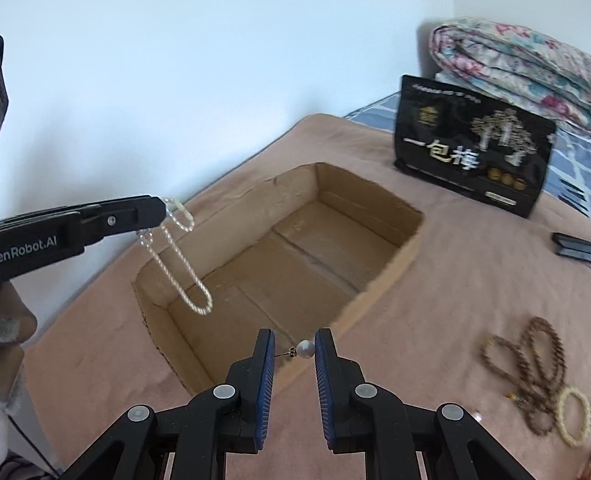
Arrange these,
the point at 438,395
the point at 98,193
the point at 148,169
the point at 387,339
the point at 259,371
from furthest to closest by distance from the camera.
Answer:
the point at 148,169 → the point at 98,193 → the point at 387,339 → the point at 438,395 → the point at 259,371

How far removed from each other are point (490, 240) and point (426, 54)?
3.080 feet

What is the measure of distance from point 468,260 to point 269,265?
0.229 m

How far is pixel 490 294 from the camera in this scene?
0.245 m

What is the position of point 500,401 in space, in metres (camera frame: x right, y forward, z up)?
(0.179, 0.168, -0.134)

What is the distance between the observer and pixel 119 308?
306 millimetres

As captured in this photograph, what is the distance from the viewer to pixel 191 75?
0.365 meters

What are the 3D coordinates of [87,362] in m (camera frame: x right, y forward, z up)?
(-0.256, 0.254, -0.144)

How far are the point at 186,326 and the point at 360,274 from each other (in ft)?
0.619

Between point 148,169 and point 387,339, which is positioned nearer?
point 387,339

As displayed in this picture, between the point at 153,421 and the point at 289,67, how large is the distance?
58.3 centimetres

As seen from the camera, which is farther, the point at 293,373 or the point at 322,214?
the point at 322,214

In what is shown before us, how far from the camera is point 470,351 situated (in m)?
0.209

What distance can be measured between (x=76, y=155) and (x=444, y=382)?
49.8 cm

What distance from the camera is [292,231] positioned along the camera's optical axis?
343mm

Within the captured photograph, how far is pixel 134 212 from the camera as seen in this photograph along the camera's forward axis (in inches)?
5.43

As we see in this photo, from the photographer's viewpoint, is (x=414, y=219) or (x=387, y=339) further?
(x=414, y=219)

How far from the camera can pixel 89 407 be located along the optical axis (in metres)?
0.212

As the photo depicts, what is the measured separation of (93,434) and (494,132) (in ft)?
1.976

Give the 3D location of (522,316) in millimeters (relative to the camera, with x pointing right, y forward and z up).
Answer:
(238, 218, -73)

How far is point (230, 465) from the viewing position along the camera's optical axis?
17.2cm

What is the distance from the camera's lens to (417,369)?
0.686ft

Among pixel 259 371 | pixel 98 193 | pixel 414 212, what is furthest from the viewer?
pixel 98 193
